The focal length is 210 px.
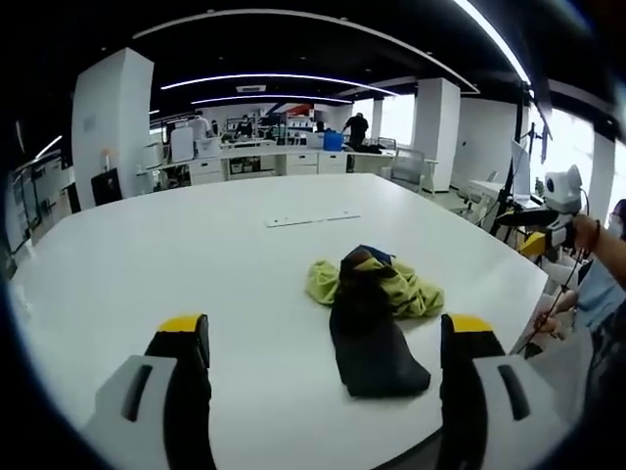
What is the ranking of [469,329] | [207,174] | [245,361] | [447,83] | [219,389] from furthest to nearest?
[447,83]
[207,174]
[245,361]
[219,389]
[469,329]

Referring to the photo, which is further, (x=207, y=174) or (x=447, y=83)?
(x=447, y=83)

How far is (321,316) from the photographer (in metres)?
0.306

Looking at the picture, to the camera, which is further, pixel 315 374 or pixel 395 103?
pixel 395 103

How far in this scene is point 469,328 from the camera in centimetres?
7.4

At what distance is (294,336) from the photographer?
26.9cm

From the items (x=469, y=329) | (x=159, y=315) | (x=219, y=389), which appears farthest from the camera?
(x=159, y=315)

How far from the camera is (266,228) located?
574mm

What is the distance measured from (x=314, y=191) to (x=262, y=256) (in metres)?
0.507

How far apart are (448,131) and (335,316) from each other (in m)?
4.688

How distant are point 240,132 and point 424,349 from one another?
5.662 metres

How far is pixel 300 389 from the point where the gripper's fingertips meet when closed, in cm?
15.9

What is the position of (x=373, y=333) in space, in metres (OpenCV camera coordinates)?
(0.071, 0.144, 0.259)

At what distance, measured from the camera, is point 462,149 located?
12.334 ft

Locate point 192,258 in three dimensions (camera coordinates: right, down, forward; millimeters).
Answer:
(-309, 64, 418)

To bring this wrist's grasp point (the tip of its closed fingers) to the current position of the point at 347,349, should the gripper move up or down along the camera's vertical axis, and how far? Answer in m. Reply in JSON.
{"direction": "down", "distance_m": 0.109}

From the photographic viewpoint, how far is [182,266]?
386mm

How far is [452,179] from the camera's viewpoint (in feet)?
13.829

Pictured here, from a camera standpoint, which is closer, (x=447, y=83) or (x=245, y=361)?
(x=245, y=361)

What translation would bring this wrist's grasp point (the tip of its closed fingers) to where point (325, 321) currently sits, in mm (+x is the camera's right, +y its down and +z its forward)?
(7, 89, 173)

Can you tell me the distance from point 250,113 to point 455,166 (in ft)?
19.091

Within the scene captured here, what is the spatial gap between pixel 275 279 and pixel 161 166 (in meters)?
2.380

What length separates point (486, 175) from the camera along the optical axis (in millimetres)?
3299

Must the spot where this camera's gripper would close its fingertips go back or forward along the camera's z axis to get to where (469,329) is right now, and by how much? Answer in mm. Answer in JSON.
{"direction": "back", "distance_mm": 51}

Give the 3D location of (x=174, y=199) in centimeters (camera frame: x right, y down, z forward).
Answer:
(-70.1, -15.0, 79.1)

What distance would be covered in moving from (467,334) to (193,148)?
255.5 centimetres

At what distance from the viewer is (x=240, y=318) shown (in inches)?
11.33
